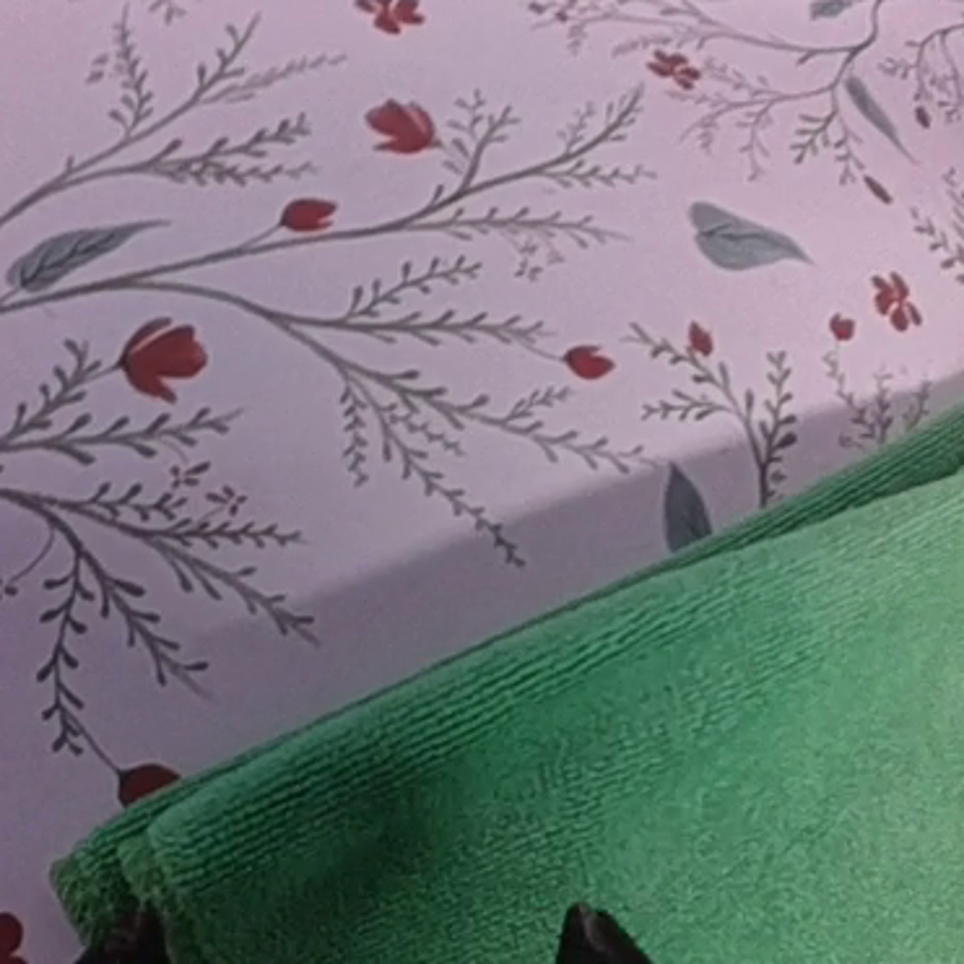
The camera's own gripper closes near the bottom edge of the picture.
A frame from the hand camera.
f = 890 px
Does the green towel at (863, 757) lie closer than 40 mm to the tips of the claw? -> no
